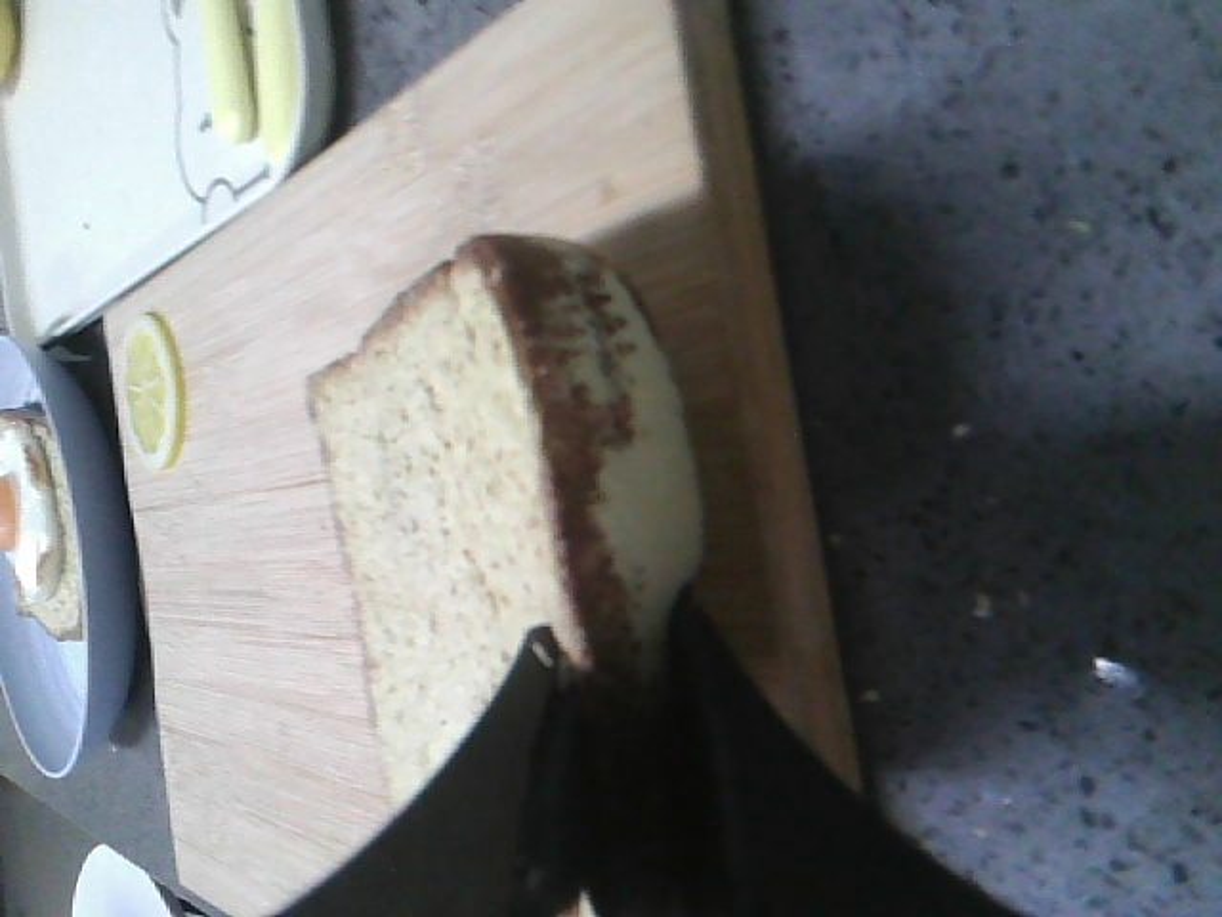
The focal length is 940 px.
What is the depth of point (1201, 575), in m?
0.13
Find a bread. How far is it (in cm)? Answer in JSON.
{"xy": [506, 449], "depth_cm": 11.1}
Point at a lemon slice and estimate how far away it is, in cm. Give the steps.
Location: (155, 390)
Opposite edges: (154, 314), (154, 469)
Size in pixels = 469 - 314 = 155 px
Physical size ≈ 5.8 cm
Distance = focal length × physical size / size in pixels = 940 × 5.8 / 155 = 35.2 cm
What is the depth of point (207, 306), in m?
0.32
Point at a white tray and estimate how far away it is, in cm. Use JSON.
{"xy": [121, 176], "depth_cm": 40.5}
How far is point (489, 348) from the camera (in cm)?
11.1
